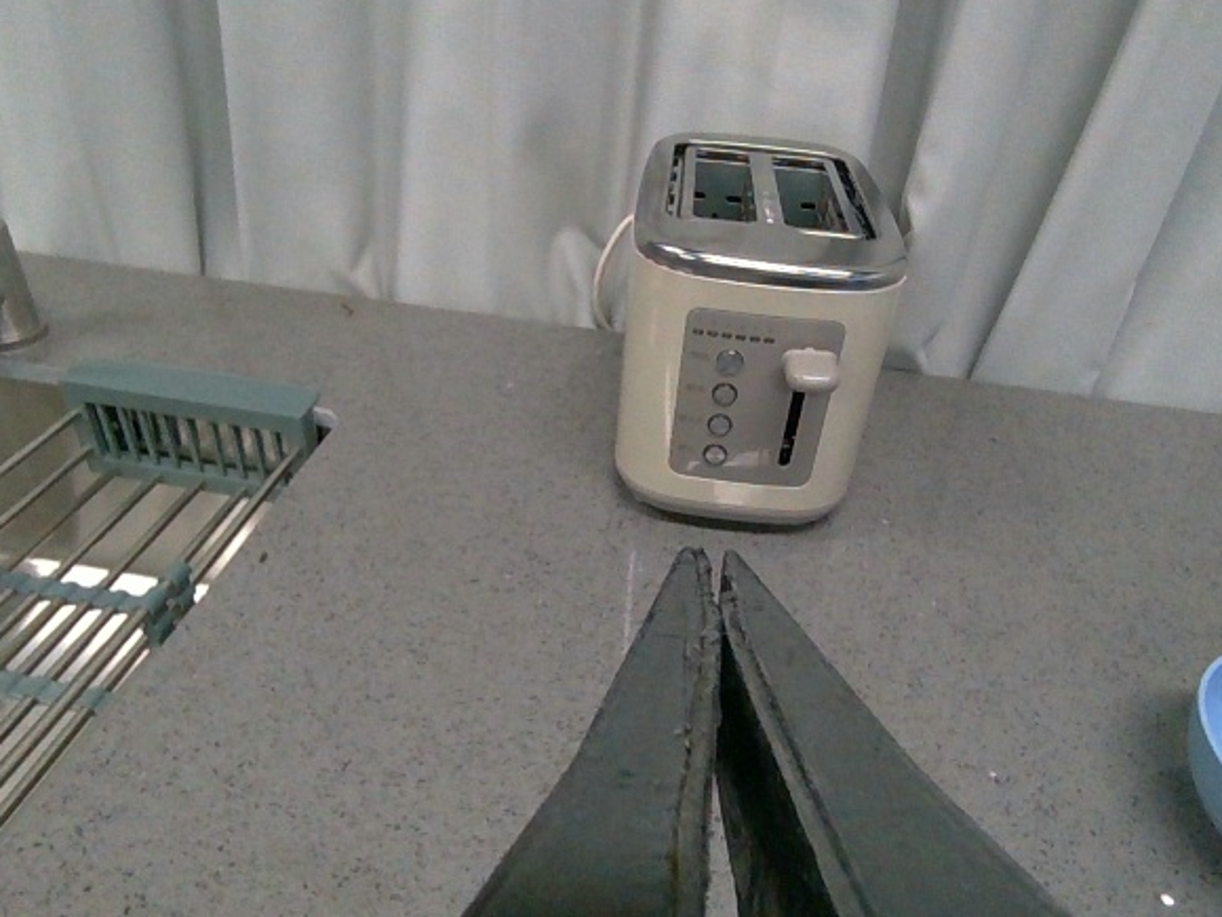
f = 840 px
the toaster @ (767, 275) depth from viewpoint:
428 mm.
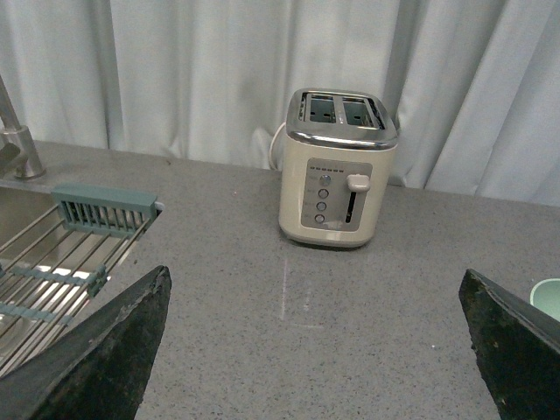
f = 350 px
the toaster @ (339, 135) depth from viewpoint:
443 mm.
